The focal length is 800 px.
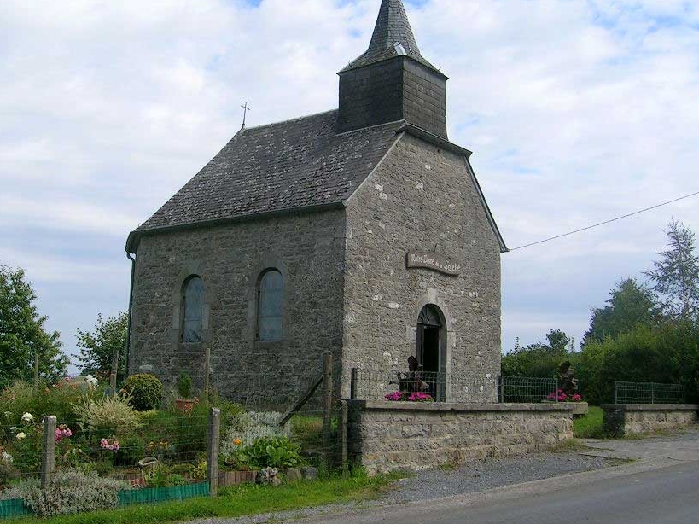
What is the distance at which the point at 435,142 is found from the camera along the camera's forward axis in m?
21.1

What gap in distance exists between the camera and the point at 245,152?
928 inches

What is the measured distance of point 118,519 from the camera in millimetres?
9156

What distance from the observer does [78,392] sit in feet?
47.8

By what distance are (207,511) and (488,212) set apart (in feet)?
49.0

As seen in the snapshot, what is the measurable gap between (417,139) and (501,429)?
8.35 m

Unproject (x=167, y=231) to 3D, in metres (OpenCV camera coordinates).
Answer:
(-4.97, -0.83, 21.72)

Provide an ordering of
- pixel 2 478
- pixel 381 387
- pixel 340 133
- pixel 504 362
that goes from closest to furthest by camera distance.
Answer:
pixel 2 478 → pixel 381 387 → pixel 340 133 → pixel 504 362

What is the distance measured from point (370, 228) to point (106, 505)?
10.3 m

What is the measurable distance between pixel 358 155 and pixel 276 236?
2863mm

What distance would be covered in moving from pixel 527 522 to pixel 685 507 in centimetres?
225

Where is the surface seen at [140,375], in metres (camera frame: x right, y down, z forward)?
(-4.70, 2.54, 17.87)

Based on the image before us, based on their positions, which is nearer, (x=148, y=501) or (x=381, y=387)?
(x=148, y=501)

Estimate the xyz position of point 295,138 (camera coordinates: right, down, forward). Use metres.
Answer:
(-1.53, -3.50, 22.59)

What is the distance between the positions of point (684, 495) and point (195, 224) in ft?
45.3

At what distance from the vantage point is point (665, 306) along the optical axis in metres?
54.4

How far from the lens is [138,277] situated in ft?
72.8

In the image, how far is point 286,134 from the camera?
23.2 metres

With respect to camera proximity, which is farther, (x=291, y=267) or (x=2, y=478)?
(x=291, y=267)

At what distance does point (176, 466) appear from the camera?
445 inches

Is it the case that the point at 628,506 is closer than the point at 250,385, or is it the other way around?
the point at 628,506

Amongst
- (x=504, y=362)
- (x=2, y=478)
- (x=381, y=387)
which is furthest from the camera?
(x=504, y=362)

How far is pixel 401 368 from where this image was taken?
747 inches
